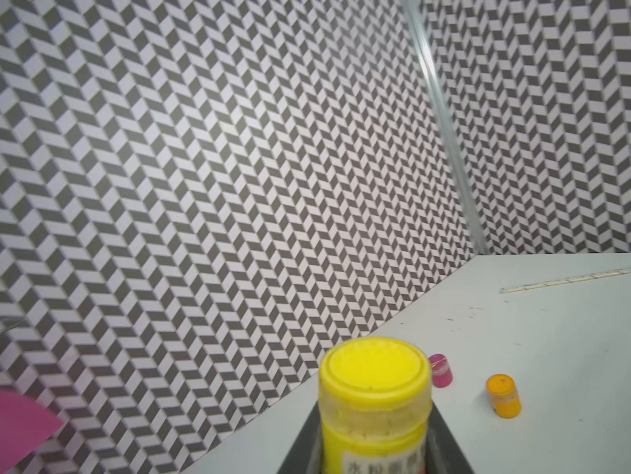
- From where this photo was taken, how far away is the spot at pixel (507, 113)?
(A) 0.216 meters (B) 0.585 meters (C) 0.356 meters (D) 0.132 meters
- B
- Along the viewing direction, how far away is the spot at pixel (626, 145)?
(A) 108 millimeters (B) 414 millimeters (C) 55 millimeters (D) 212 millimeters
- B
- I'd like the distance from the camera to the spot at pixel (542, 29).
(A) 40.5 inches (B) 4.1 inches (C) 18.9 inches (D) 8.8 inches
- C
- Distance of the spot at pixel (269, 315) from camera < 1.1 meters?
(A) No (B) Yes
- B
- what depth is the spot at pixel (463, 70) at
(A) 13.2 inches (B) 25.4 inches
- B
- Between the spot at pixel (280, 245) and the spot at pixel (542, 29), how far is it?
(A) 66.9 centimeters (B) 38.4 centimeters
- A
